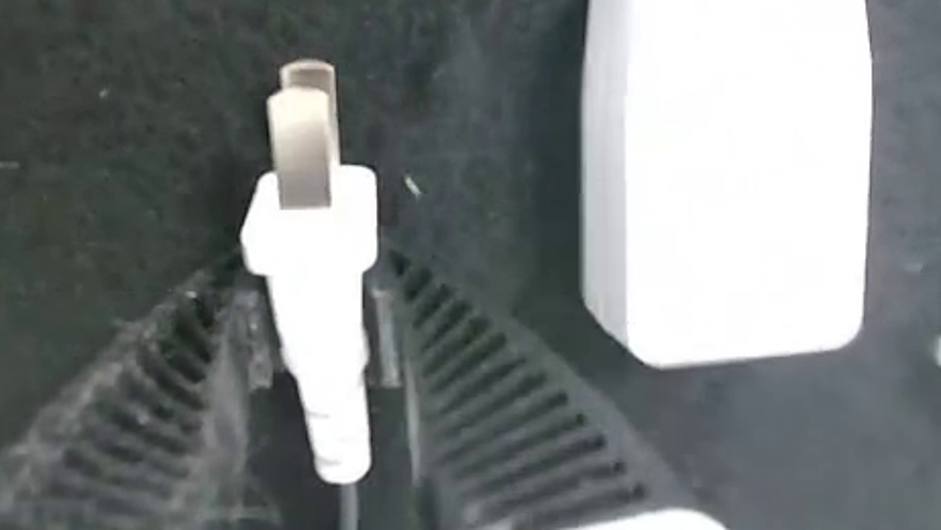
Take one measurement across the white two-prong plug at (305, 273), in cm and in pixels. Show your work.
True span: about 1.4 cm
Edge pixels: (249, 273), (365, 273)
Span in the image = 365 - 249 = 116 px
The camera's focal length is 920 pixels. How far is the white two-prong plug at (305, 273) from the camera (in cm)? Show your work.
Depth = focal length * true span / span in the image = 920 * 1.4 / 116 = 11.1 cm
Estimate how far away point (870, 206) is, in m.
0.133
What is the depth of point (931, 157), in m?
0.133
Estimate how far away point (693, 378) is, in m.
0.134
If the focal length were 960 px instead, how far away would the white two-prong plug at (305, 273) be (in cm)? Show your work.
Depth = focal length * true span / span in the image = 960 * 1.4 / 116 = 11.6 cm
